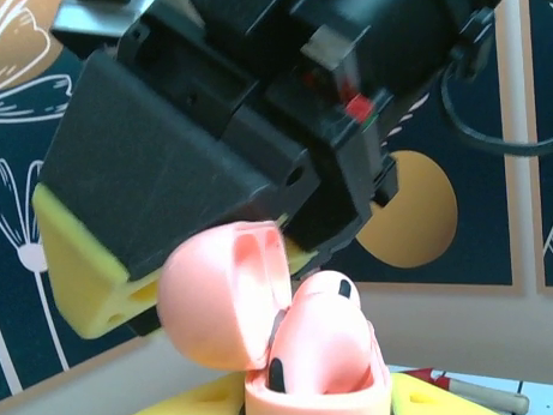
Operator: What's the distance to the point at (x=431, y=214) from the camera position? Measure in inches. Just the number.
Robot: 27.3
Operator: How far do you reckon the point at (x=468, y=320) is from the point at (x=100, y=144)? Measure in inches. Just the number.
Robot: 26.7
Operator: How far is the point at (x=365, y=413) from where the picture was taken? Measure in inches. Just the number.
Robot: 2.3
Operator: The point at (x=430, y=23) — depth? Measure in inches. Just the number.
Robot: 5.0
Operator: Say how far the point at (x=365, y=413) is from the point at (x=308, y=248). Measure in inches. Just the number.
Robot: 3.7
